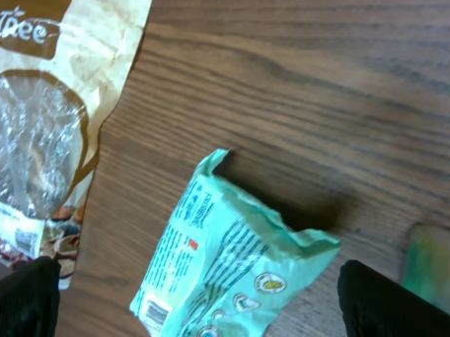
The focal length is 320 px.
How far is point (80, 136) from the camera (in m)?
0.204
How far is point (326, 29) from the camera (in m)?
0.144
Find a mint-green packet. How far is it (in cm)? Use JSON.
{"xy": [234, 263], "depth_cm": 13.4}
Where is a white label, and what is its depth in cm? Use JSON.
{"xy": [4, 220], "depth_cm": 21.4}
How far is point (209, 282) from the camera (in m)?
0.147
